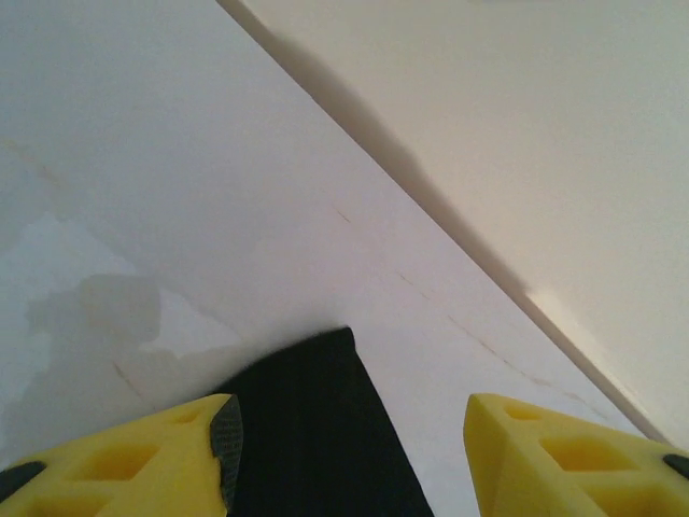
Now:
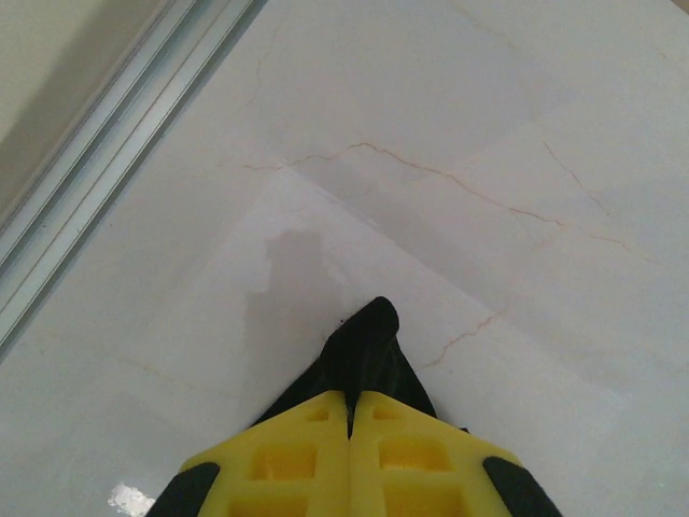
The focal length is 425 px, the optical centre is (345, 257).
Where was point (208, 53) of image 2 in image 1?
out of view
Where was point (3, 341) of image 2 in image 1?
out of view
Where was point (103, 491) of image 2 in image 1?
out of view
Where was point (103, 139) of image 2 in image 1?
out of view
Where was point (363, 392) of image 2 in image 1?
on the gripper
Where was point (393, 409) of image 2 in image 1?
on the gripper
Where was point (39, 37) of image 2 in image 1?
out of view
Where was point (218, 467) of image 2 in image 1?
on the gripper
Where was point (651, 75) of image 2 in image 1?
[327, 241]
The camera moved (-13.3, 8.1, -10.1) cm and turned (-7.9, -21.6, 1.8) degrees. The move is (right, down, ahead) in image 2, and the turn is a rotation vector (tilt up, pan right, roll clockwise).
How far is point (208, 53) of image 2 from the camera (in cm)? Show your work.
Same point in image 1: out of view, so can't triangulate
Estimated depth ≈ 22.7 cm
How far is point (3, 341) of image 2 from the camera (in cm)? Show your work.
Same point in image 1: out of view, so can't triangulate
Estimated depth ≈ 21.4 cm
